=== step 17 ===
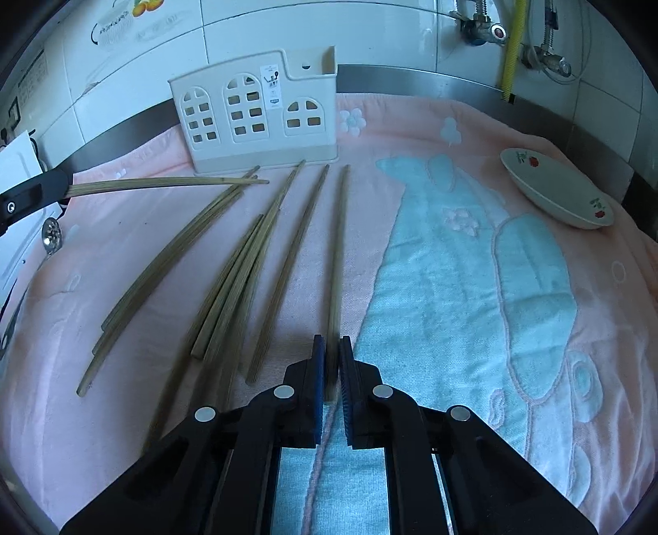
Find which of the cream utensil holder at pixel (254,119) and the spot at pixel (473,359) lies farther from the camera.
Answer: Measured from the camera, the farther of the cream utensil holder at pixel (254,119) and the spot at pixel (473,359) is the cream utensil holder at pixel (254,119).
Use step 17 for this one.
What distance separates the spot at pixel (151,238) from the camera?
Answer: The range from the camera to the spot at pixel (151,238) is 203 mm.
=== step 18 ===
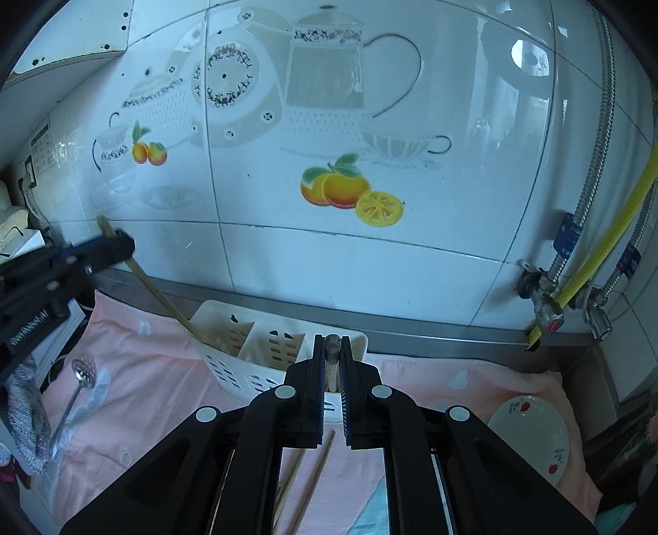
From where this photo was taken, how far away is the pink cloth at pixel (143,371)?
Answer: The pink cloth at pixel (143,371) sits 329 mm from the camera.
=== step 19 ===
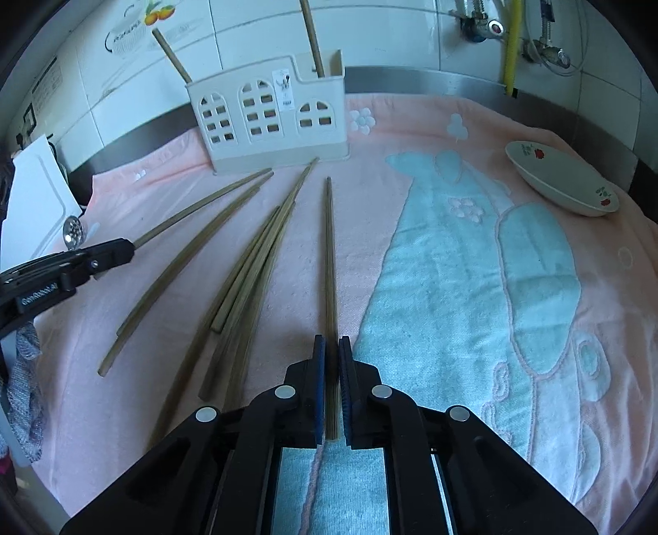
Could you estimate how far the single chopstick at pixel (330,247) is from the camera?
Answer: The distance between the lens and the single chopstick at pixel (330,247) is 182 mm.
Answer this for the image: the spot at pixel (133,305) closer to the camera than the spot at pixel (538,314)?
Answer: no
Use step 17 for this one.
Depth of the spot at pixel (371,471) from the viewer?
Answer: From the lens, the spot at pixel (371,471) is about 89 mm away.
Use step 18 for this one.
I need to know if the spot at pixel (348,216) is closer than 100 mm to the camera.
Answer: no
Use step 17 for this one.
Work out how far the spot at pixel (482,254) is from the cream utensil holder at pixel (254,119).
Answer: The distance of the spot at pixel (482,254) from the cream utensil holder at pixel (254,119) is about 258 mm.
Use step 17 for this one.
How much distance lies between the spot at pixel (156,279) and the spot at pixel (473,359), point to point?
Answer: The distance separating the spot at pixel (156,279) and the spot at pixel (473,359) is roughly 226 mm.
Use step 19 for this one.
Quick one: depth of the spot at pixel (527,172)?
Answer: The z-distance from the camera to the spot at pixel (527,172) is 201 mm.
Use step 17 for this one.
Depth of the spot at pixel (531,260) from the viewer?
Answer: In camera coordinates, the spot at pixel (531,260) has a depth of 163 mm.
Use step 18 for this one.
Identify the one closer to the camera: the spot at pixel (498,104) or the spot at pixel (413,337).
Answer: Of the spot at pixel (498,104) and the spot at pixel (413,337), the camera is closer to the spot at pixel (498,104).
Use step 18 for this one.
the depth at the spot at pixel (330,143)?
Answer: The estimated depth of the spot at pixel (330,143) from the camera is 198 mm.
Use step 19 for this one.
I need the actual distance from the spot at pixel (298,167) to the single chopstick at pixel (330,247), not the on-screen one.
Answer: Going straight from the spot at pixel (298,167) to the single chopstick at pixel (330,247) covers 156 mm.
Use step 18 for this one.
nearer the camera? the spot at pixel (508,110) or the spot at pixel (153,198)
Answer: From the camera's viewpoint, the closer of the spot at pixel (508,110) and the spot at pixel (153,198) is the spot at pixel (508,110).
